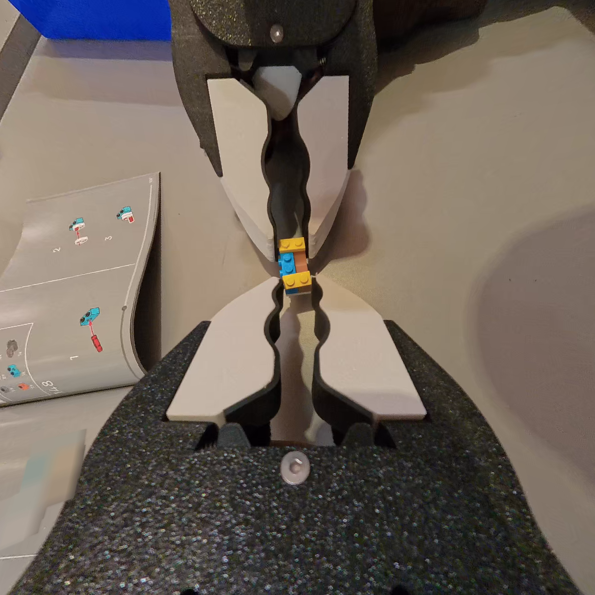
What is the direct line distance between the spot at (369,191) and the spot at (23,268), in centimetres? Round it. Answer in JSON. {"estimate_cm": 28}
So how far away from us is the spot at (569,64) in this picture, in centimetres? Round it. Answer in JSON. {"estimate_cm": 20}
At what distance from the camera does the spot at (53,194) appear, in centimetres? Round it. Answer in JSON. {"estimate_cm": 23}
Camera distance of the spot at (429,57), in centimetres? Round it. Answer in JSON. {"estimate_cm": 22}
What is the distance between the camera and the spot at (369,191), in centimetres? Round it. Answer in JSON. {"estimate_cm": 19}
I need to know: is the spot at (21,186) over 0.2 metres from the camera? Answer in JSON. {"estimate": true}
